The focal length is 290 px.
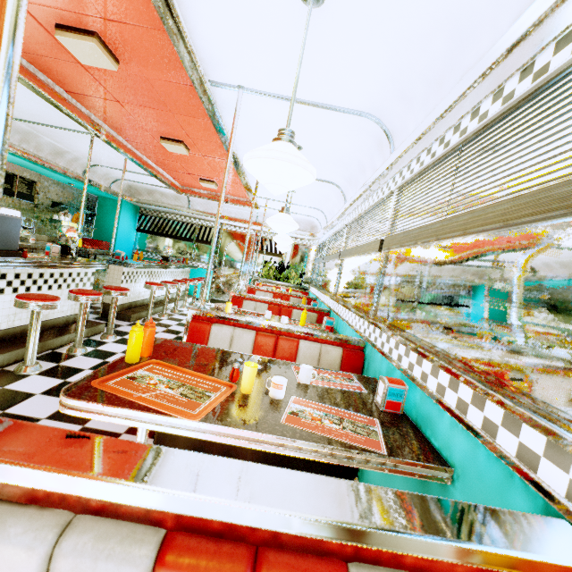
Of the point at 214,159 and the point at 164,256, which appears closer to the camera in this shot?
the point at 214,159

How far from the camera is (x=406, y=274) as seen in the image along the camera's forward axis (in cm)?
215

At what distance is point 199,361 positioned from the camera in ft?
6.09

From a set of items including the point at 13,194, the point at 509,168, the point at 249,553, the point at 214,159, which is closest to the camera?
the point at 249,553

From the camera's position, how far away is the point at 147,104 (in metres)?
3.44

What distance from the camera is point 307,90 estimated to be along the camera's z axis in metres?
2.41

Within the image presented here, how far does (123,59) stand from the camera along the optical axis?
104 inches

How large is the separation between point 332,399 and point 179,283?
6.12m

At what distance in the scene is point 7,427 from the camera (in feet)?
2.31

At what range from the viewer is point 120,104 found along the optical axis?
3.56 meters

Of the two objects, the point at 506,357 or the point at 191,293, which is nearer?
the point at 506,357

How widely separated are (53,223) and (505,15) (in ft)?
29.0

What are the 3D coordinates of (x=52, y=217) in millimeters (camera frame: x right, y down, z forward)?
(-5695, -1666, 6969)

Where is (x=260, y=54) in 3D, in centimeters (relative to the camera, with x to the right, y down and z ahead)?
(-19, -170, 210)

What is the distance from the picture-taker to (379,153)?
2.91m

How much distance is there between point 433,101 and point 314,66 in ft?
2.92

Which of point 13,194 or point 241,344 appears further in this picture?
point 13,194

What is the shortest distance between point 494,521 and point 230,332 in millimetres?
2111

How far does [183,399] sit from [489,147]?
195cm

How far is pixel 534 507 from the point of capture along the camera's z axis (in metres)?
0.86

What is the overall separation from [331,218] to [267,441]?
539cm

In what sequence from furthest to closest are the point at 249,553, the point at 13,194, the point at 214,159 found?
the point at 13,194 > the point at 214,159 > the point at 249,553

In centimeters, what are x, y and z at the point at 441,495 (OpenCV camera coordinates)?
(69, 93, 126)
